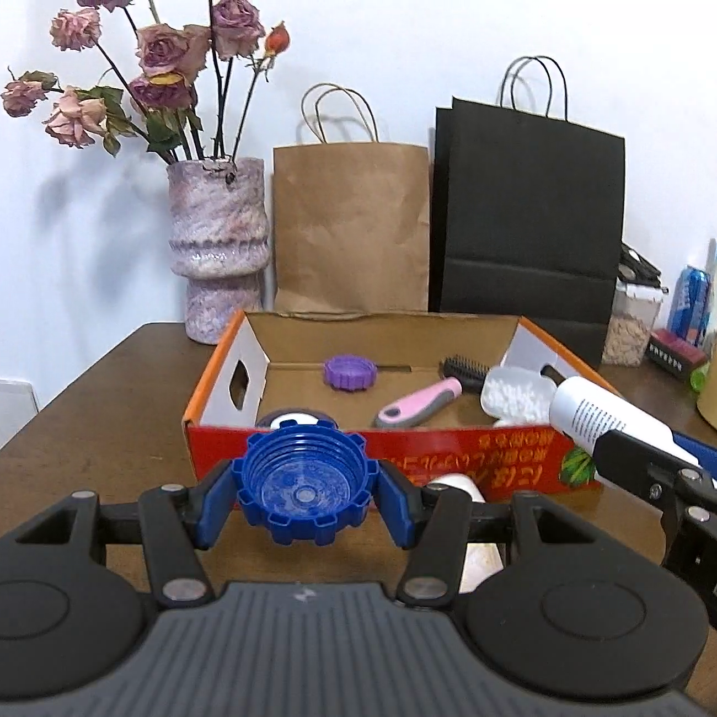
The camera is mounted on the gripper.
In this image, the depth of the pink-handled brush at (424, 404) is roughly 363 mm.
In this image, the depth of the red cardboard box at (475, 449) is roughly 244 mm.
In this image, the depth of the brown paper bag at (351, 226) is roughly 502 mm.
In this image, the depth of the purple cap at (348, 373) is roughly 418 mm.
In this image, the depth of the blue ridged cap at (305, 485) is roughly 147 mm.
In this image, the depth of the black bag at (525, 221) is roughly 429 mm.
